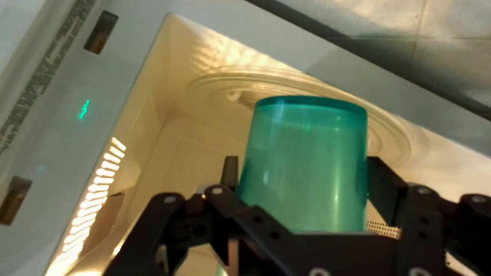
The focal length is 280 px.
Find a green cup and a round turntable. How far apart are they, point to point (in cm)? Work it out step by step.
Green cup: at (303, 169), depth ≈ 14.4 cm
Round turntable: at (216, 82), depth ≈ 24.8 cm
Offset across the image ≈ 8.6 cm
Depth offset = 24.8 - 14.4 = 10.4 cm
Straight-line distance = √(offset across the image² + depth offset²) = √(8.6² + 10.4²) = 13.5 cm
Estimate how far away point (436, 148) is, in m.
0.246
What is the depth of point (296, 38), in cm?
20.0
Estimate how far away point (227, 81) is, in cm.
24.0
